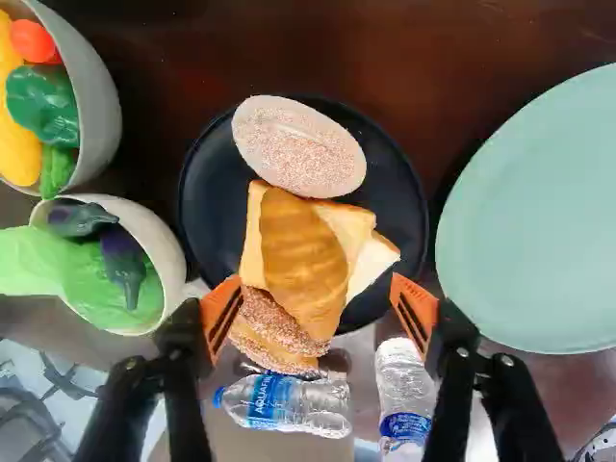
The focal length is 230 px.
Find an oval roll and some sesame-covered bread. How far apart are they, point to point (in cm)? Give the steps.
Oval roll: at (300, 145), depth ~ 15.6 cm
Sesame-covered bread: at (269, 337), depth ~ 22.3 cm
Difference across the image ~ 16.2 cm
Depth difference = 22.3 - 15.6 = 6.7 cm
Distance = sqrt(difference across the image**2 + depth difference**2) = sqrt(16.2**2 + 6.7**2) = 17.5 cm
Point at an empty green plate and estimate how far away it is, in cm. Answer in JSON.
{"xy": [538, 222], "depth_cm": 19.5}
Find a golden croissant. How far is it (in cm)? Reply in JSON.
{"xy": [304, 252], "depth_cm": 16.7}
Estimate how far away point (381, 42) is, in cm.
17.3
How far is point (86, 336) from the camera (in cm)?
38.3
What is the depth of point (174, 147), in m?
0.233
